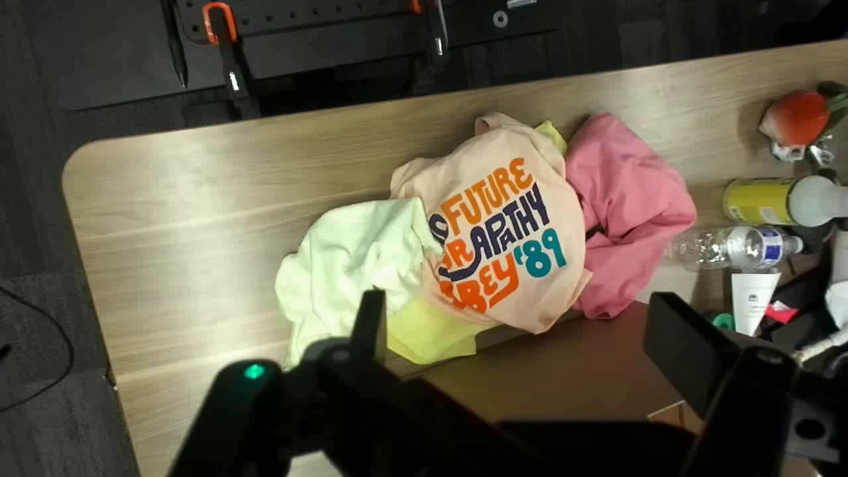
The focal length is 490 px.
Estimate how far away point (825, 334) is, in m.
0.826
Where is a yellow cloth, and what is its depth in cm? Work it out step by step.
Pixel: (546, 128)
Opposite edges: (541, 124), (567, 146)
Apparent size = √((567 - 541)² + (146 - 124)²) = 34 px
Physical size ≈ 4.9 cm
Depth = focal length × physical size / apparent size = 490 × 4.9 / 34 = 70.6 cm
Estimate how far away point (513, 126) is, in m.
0.604
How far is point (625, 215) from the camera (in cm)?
66.2
